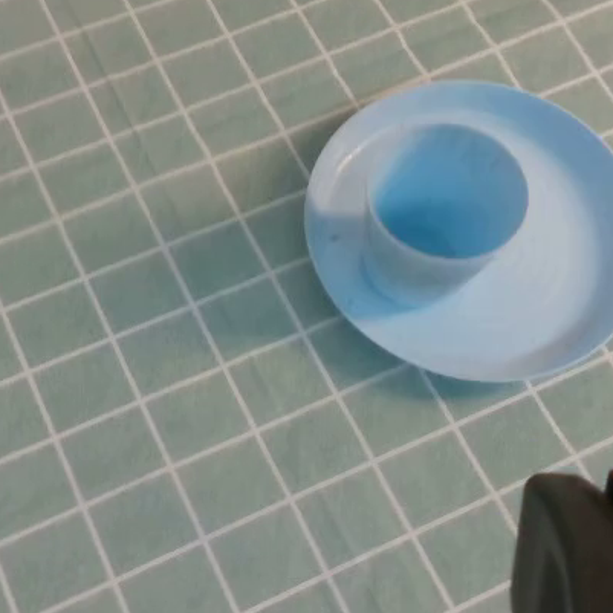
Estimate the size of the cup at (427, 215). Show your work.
True size ≈ 9.5 cm
Opposite edges: (368, 275), (500, 143)
Size in pixels = √((500 − 368)² + (275 − 143)²) = 187 px
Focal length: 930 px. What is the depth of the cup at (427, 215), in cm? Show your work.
Distance = focal length × true size ÷ size in pixels = 930 × 9.5 ÷ 187 = 47.2 cm
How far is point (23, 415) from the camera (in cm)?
49.3
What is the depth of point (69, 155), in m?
0.556
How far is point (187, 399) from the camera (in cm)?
49.6
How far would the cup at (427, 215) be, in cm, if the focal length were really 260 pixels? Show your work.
Distance = focal length × true size ÷ size in pixels = 260 × 9.5 ÷ 187 = 13.2 cm
